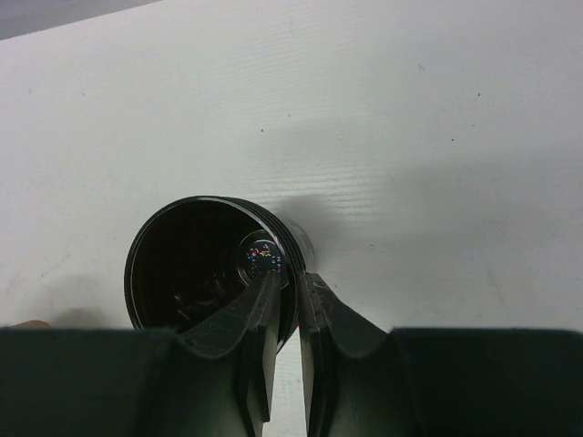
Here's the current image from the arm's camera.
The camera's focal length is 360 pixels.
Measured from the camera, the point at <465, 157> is 9.6 in away.
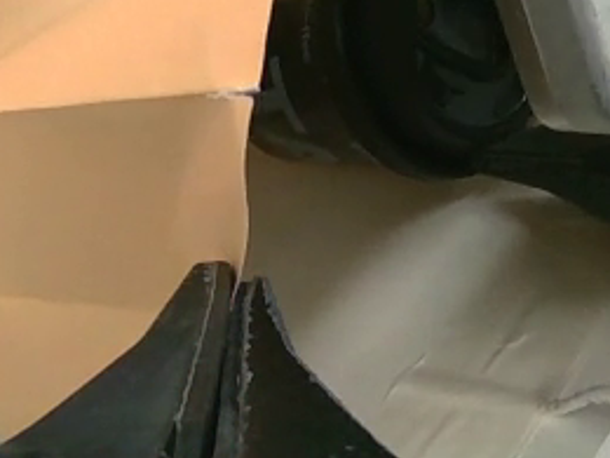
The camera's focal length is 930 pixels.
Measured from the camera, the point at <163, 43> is 5.7 in away.
